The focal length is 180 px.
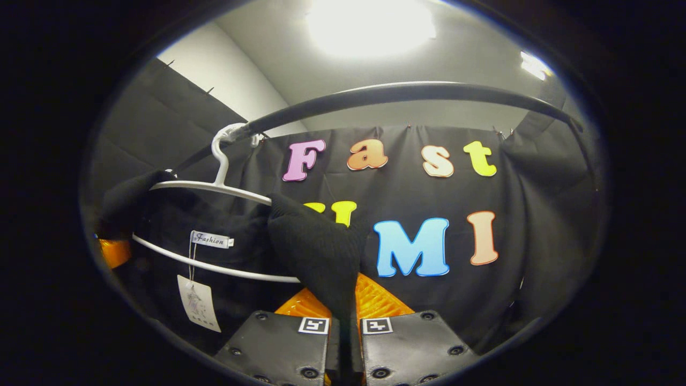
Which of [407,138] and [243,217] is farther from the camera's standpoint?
[407,138]

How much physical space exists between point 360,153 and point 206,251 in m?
0.926

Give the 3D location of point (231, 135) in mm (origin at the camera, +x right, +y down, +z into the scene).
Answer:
(-134, -83, 160)

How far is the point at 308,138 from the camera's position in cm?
111.6

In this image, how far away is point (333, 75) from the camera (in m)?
1.674

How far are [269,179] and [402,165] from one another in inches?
31.51

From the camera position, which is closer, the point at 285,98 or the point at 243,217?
the point at 243,217

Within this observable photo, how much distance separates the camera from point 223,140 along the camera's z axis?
15.9 cm

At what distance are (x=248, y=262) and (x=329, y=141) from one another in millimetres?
1028

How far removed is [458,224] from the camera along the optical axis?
63.0cm

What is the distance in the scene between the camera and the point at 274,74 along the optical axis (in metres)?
1.595

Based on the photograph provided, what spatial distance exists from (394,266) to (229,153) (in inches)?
48.81

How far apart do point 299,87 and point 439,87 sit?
2.516m

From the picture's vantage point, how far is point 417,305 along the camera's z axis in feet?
1.718

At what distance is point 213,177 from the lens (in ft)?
2.688

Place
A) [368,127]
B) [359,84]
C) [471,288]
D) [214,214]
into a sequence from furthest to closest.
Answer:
[359,84]
[368,127]
[471,288]
[214,214]

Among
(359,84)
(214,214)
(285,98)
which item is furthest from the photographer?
(285,98)

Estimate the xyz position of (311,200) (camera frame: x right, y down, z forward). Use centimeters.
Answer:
(-17.4, 2.2, 88.2)

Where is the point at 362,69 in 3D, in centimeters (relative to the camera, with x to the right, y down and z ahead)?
(22.2, -178.2, 154.8)

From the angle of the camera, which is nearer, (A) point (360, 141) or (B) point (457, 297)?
(B) point (457, 297)

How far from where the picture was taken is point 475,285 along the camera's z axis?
1.580 ft

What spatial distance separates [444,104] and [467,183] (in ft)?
6.581

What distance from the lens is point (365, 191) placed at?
32.61 inches
